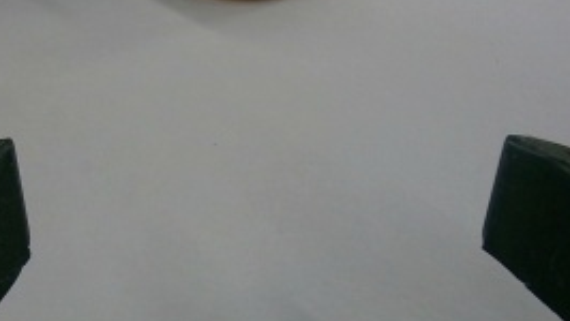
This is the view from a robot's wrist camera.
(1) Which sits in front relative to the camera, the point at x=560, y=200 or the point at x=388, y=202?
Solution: point at x=560, y=200
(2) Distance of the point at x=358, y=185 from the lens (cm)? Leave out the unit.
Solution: 18.5
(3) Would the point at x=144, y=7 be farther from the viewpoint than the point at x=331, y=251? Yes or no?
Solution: Yes.
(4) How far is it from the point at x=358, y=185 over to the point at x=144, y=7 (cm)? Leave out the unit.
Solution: 19.5
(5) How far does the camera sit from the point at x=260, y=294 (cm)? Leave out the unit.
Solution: 14.7
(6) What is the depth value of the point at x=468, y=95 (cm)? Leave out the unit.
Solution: 23.5
